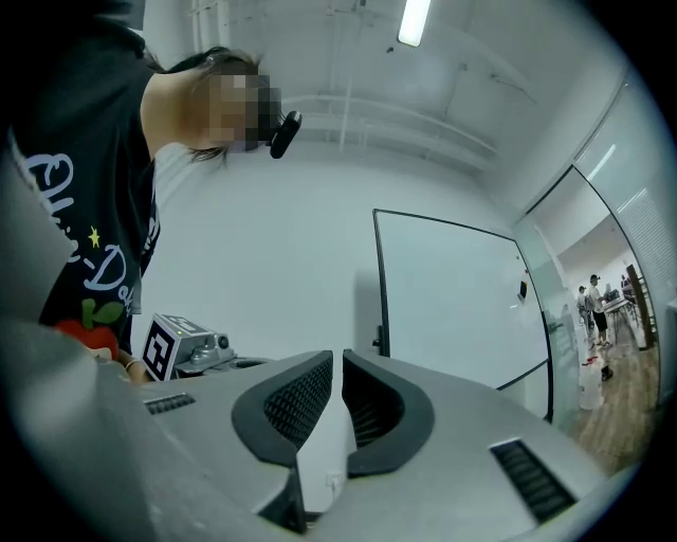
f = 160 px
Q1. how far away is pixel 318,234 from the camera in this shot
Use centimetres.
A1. 104.5 cm

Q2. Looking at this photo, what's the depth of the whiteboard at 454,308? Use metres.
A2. 0.570 m

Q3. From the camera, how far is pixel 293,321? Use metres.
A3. 0.789 m

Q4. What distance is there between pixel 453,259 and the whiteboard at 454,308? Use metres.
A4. 0.248 m

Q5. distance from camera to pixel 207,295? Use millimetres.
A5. 779 mm

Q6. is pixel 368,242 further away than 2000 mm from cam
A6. No

